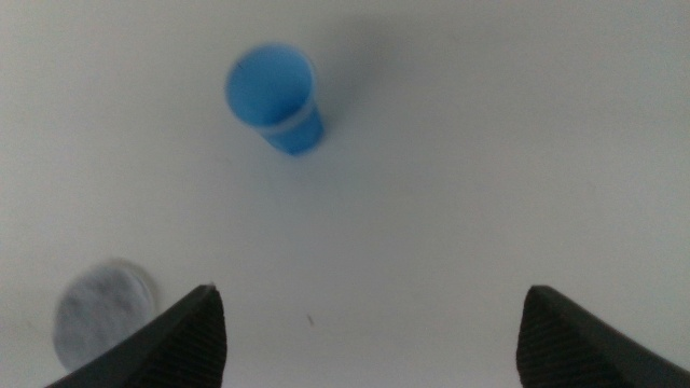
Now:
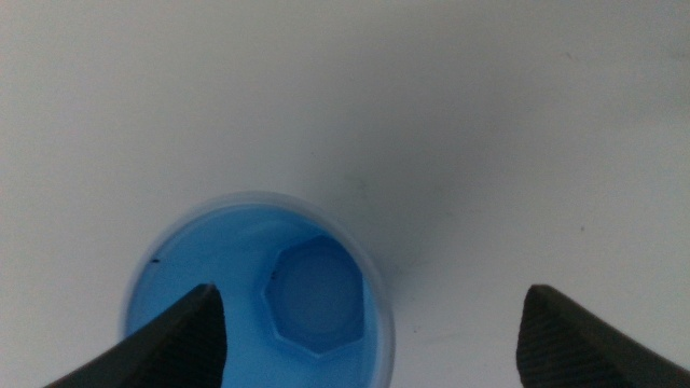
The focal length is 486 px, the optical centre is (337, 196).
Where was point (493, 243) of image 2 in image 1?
[370, 110]
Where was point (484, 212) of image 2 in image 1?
[368, 99]
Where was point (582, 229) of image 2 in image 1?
[406, 105]
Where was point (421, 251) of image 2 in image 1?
[340, 113]
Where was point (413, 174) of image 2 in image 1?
[341, 83]
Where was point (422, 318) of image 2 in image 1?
[338, 139]
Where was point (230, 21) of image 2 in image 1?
[269, 23]
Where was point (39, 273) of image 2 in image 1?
[166, 121]
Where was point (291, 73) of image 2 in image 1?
[294, 44]
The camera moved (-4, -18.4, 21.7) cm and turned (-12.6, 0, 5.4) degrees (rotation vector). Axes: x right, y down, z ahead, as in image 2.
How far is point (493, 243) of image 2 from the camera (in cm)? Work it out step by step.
Match in image 1: (370, 110)
Lens distortion: small
Without the rotation = (370, 110) rotated by (12.6, 0, -5.4) degrees = (358, -10)
Parallax in y = -10 - 243 = -253 px
Pixels from centre = -10 - 196 = -206 px
Depth = (focal length × move down - pixels from centre × move ahead) / parallax = (486 × (-18.4) - (-206) × 21.7) / (-253) = (-8942.4 - (-4470.2)) / (-253) = -4472.2 / (-253) = 17.7 cm
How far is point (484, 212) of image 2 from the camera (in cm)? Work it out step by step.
Match in image 1: (368, 99)
Lens distortion: small
Without the rotation = (368, 99) rotated by (12.6, 0, -5.4) degrees = (355, -22)
Parallax in y = -22 - 212 = -234 px
Pixels from centre = -22 - 196 = -218 px
Depth = (focal length × move down - pixels from centre × move ahead) / parallax = (486 × (-18.4) - (-218) × 21.7) / (-234) = (-8942.4 - (-4730.6)) / (-234) = -4211.8 / (-234) = 18.0 cm
